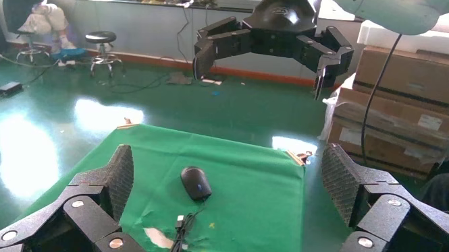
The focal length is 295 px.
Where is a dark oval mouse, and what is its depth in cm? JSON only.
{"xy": [197, 181], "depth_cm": 66.9}
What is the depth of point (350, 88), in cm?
164.7
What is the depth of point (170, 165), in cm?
75.9
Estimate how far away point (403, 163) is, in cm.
165.1
